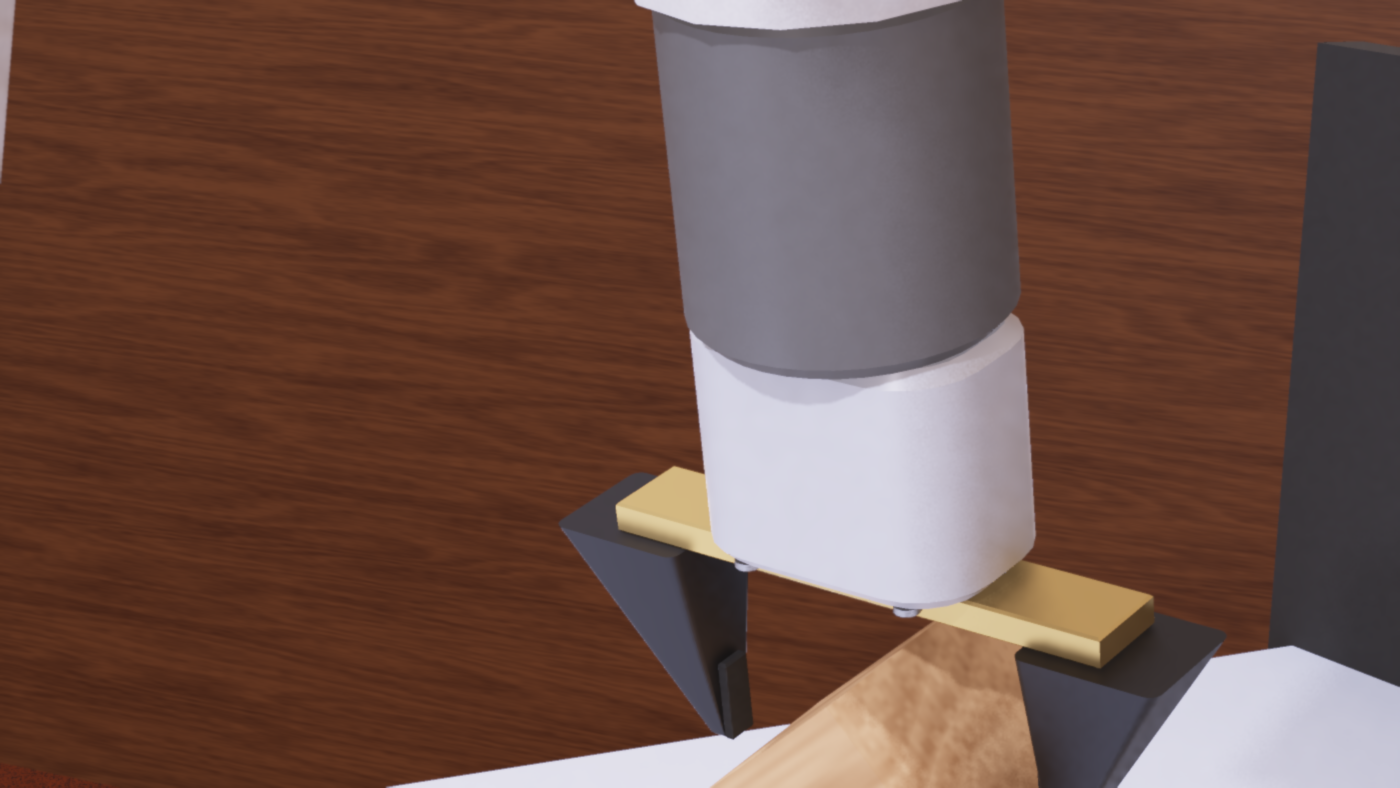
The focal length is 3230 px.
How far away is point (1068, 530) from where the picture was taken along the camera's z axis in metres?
3.106

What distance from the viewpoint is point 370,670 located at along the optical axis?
346.7 cm

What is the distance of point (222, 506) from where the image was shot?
11.515 feet

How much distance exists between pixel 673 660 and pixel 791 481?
0.068 metres

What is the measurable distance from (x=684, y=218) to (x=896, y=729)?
0.100m

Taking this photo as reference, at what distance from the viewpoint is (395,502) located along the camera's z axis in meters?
3.417

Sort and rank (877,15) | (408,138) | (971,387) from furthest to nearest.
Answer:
1. (408,138)
2. (971,387)
3. (877,15)

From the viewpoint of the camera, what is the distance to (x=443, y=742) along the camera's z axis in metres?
3.445

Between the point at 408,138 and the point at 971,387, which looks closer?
the point at 971,387

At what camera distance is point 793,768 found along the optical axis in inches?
22.31

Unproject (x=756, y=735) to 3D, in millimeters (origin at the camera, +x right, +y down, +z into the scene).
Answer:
(17, 105, 994)

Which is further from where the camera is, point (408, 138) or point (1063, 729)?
point (408, 138)

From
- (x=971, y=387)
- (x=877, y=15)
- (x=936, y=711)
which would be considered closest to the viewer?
(x=877, y=15)

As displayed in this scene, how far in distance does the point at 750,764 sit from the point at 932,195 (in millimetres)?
118

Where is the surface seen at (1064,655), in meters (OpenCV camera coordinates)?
(0.060, 0.043, 0.536)

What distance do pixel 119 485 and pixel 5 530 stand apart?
17.0 cm

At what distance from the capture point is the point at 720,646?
0.599m

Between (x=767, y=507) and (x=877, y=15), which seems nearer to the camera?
(x=877, y=15)

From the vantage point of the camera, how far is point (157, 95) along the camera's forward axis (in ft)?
11.326

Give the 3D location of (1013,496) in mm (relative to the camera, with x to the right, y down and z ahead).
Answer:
(53, 17, 545)

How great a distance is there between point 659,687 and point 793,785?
2765 millimetres

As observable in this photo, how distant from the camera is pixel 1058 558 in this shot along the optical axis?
311.6 cm

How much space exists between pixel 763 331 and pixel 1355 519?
0.602 meters
